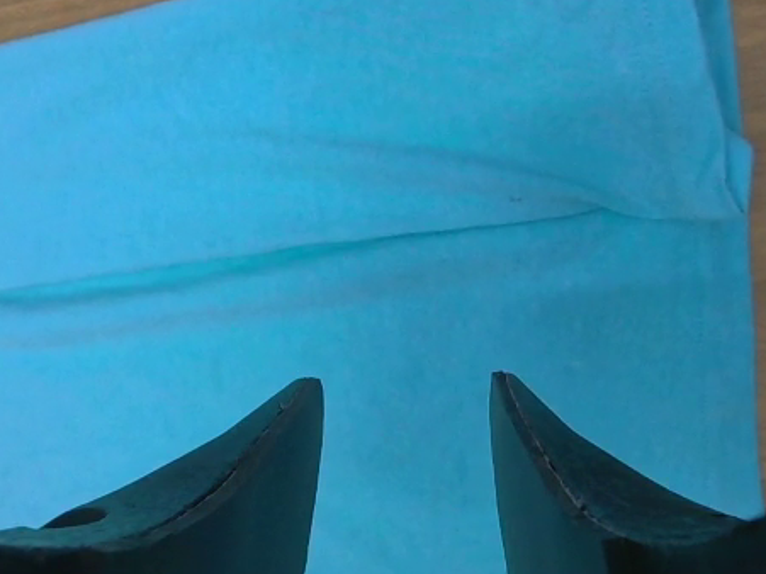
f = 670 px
The remaining forward travel before the fingers are even with the turquoise cloth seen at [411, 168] is 0.096 m.
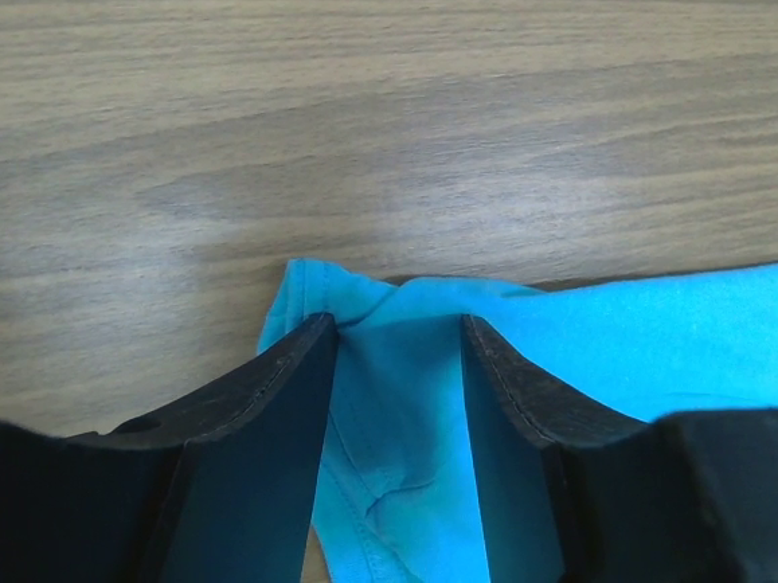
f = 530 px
The remaining forward travel before the fingers are even with the cloth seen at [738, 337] is 0.015 m.
